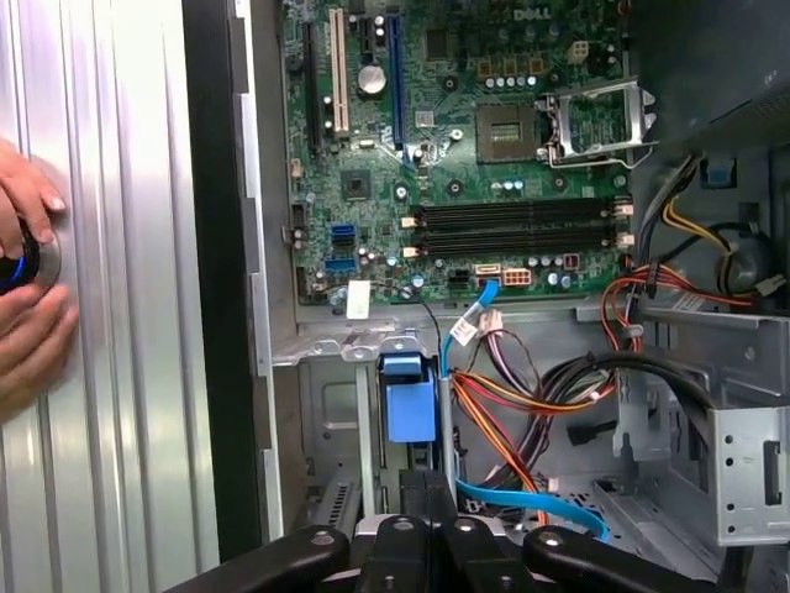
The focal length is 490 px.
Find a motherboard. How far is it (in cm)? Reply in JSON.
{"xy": [453, 124], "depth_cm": 35.2}
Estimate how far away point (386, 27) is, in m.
0.349
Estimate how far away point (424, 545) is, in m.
0.102
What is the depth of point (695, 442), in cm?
35.7
